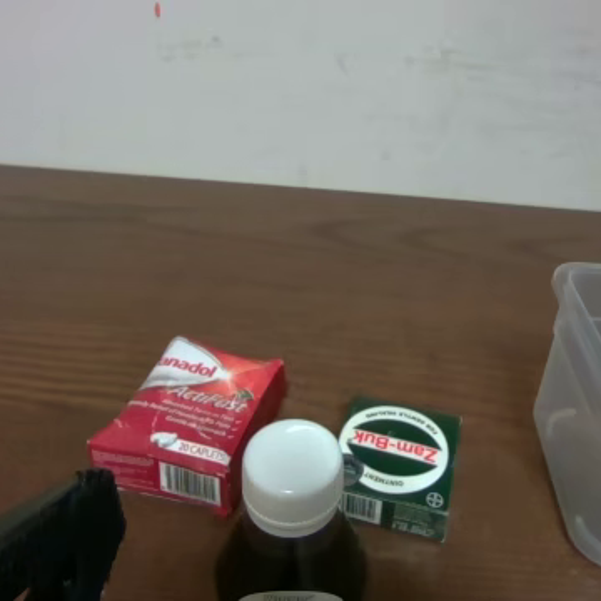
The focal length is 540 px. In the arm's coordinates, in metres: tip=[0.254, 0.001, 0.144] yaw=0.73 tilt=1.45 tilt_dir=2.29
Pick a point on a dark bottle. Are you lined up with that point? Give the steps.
Dark bottle: pixel (291, 556)
Where the gripper would land if lowered straight down: below the image
Offset right in the image ≈ -0.014 m
Offset up in the image ≈ 0.034 m
Image right, in the arm's axes = (cos(yaw), sin(yaw)) = (cos(0.73), sin(0.73)) = (0.745, 0.667)
Image up, in the arm's axes = (-sin(yaw), cos(yaw)) = (-0.667, 0.745)
Move = offset right × image right + offset up × image up = -0.014 × (0.745, 0.667) + 0.034 × (-0.667, 0.745) = (-0.033, 0.016) m
Goal = tip + move = (0.254, 0.001) + (-0.033, 0.016) = (0.221, 0.017) m
Length of the move = √((-0.033)² + 0.016²) = 0.037 m
Lined up (within 0.02 m)? 0.037 ≥ 0.02, so no
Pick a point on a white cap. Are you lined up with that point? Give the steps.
White cap: pixel (291, 461)
Where the gripper would land if lowered straight down: below the image
Offset right in the image ≈ -0.017 m
Offset up in the image ≈ 0.046 m
Image right, in the arm's axes = (cos(yaw), sin(yaw)) = (cos(0.73), sin(0.73)) = (0.745, 0.667)
Image up, in the arm's axes = (-sin(yaw), cos(yaw)) = (-0.667, 0.745)
Move = offset right × image right + offset up × image up = -0.017 × (0.745, 0.667) + 0.046 × (-0.667, 0.745) = (-0.043, 0.023) m
Goal = tip + move = (0.254, 0.001) + (-0.043, 0.023) = (0.211, 0.024) m
Length of the move = √((-0.043)² + 0.023²) = 0.049 m
Lined up (within 0.02 m)? 0.049 ≥ 0.02, so no
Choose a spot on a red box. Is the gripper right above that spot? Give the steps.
Red box: pixel (169, 448)
Where the gripper would land if lowered straight down: below the image
Offset right in the image ≈ -0.079 m
Offset up in the image ≈ 0.112 m
Image right, in the arm's axes = (cos(yaw), sin(yaw)) = (cos(0.73), sin(0.73)) = (0.745, 0.667)
Image up, in the arm's axes = (-sin(yaw), cos(yaw)) = (-0.667, 0.745)
Move = offset right × image right + offset up × image up = -0.079 × (0.745, 0.667) + 0.112 × (-0.667, 0.745) = (-0.134, 0.031) m
Goal = tip + move = (0.254, 0.001) + (-0.134, 0.031) = (0.120, 0.032) m
Length of the move = √((-0.134)² + 0.031²) = 0.138 m
Lined up (within 0.02 m)? 0.138 ≥ 0.02, so no
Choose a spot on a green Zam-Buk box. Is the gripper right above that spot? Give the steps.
Green Zam-Buk box: pixel (399, 439)
Where the gripper would land if lowered straight down: below the image
Offset right in the image ≈ 0.031 m
Offset up in the image ≈ 0.133 m
Image right, in the arm's axes = (cos(yaw), sin(yaw)) = (cos(0.73), sin(0.73)) = (0.745, 0.667)
Image up, in the arm's axes = (-sin(yaw), cos(yaw)) = (-0.667, 0.745)
Move = offset right × image right + offset up × image up = 0.031 × (0.745, 0.667) + 0.133 × (-0.667, 0.745) = (-0.066, 0.120) m
Goal = tip + move = (0.254, 0.001) + (-0.066, 0.120) = (0.188, 0.121) m
Length of the move = √((-0.066)² + 0.120²) = 0.137 m
Lined up (within 0.02 m)? 0.137 ≥ 0.02, so no
